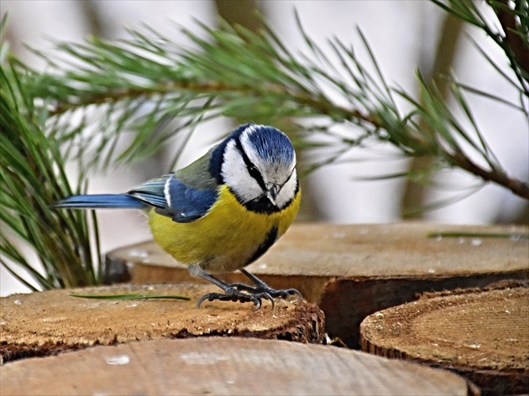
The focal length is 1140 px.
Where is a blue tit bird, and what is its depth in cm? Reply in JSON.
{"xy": [221, 208], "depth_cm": 46.1}
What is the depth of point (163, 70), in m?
0.499
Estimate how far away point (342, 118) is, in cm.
49.8
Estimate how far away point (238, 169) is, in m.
0.469
